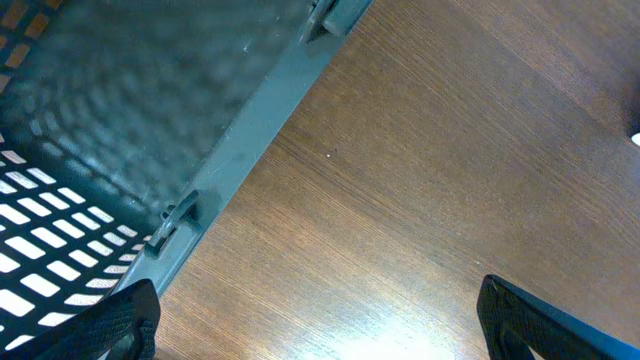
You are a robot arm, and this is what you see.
Query: What's the distance between the surface at (55, 122) and the surface at (522, 125)?
[A] 221.9 cm
[B] 442.7 cm
[C] 55.8 cm
[D] 111.3 cm
Result: C
Query: Distance between the surface at (524, 27) and the surface at (98, 122) please
[A] 84.2 cm
[B] 52.4 cm
Result: B
Query: distance from camera to the surface at (524, 27)?
[A] 40.8 cm
[B] 20.1 cm
Result: A
Query: Of the surface at (162, 72) and the surface at (499, 58), which is a longer way from the camera?
[A] the surface at (162, 72)
[B] the surface at (499, 58)
Result: B
